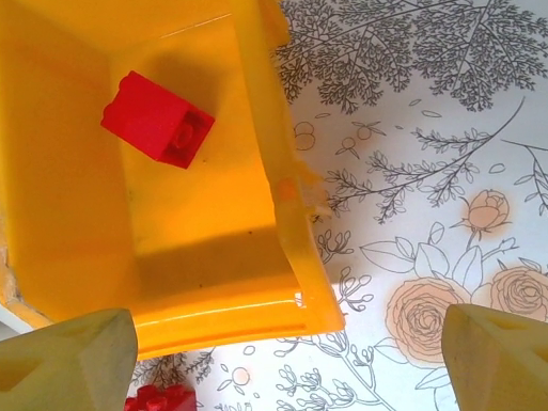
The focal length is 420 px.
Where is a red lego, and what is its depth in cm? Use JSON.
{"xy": [157, 117], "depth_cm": 19.8}
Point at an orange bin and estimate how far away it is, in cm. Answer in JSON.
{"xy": [67, 200], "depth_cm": 18.9}
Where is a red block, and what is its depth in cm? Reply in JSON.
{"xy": [157, 409], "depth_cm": 19.1}
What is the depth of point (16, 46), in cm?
18.0
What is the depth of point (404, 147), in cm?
20.2
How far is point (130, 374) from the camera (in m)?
0.09
